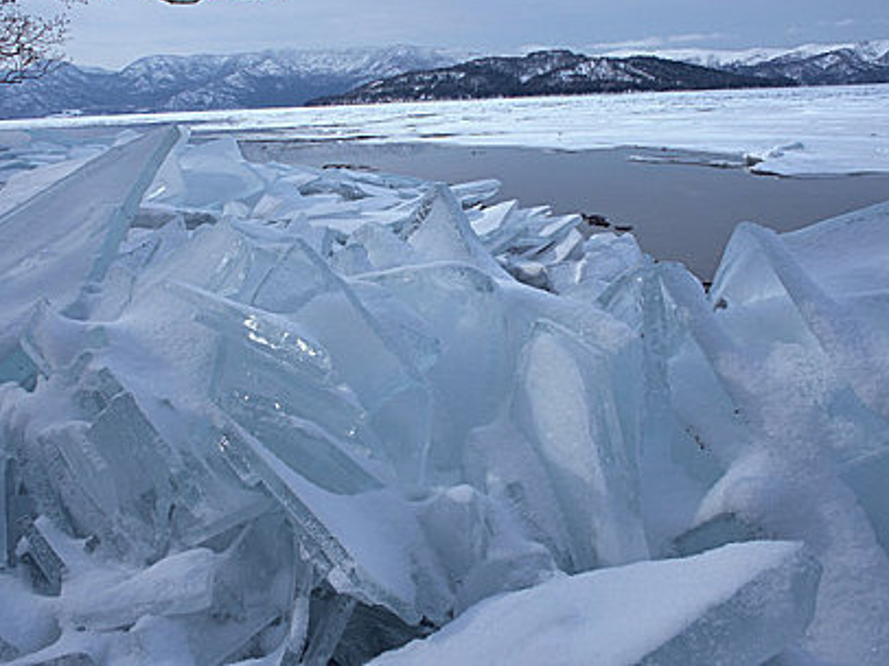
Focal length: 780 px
[request] What is the depth value of the translucent ice chunk at [581, 445]? Roughly is fine.
[reply] Around 1.6 metres
